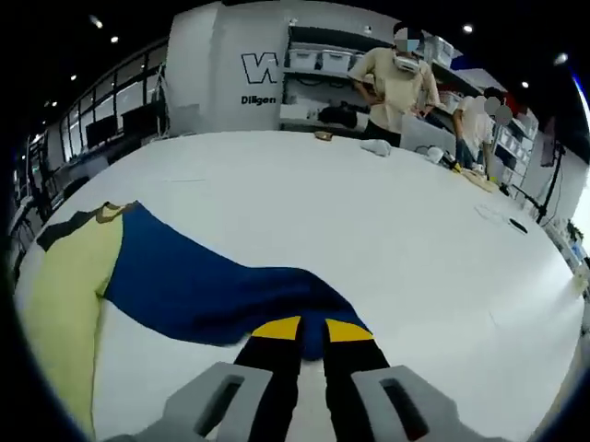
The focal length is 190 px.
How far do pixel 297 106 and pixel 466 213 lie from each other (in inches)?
70.23

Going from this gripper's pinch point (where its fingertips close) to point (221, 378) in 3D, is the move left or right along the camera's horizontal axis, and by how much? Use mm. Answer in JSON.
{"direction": "left", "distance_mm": 39}

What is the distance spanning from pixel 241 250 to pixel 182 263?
0.08 metres

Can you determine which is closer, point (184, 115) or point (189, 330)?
point (189, 330)

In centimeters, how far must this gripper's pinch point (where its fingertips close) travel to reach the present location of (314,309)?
3.6

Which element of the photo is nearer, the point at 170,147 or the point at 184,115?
the point at 170,147

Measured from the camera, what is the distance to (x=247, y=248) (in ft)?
0.75

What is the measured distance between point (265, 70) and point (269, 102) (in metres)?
0.47

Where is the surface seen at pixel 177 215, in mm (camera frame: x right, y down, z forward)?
(-208, -24, 269)

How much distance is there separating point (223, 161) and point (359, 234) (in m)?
0.41

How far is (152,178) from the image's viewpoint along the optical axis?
0.39 meters

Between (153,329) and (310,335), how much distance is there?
15.0cm

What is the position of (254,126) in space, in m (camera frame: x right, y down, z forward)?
(-0.654, -1.351, 2.218)

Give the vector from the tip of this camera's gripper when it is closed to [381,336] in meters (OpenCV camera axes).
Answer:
(0.059, 0.043, 0.023)

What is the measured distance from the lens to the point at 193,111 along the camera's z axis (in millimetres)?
1637

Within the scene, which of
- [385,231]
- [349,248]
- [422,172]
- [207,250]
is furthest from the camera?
[422,172]

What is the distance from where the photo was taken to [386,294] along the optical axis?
18.9 cm

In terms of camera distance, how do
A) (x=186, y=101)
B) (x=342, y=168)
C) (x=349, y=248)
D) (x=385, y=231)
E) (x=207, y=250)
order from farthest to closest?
(x=186, y=101)
(x=342, y=168)
(x=385, y=231)
(x=349, y=248)
(x=207, y=250)

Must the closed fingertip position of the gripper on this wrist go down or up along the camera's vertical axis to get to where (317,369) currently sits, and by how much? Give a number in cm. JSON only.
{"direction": "down", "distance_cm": 5.5}

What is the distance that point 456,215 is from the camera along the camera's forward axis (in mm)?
356

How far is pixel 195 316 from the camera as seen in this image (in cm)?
13.9

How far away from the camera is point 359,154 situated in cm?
63.5

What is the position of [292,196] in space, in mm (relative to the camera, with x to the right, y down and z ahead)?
(-22, -60, 340)

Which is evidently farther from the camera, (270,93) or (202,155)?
(270,93)

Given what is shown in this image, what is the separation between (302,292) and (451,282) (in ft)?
0.67

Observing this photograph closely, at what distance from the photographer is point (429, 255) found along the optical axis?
0.24m

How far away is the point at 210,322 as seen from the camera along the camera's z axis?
14.1cm
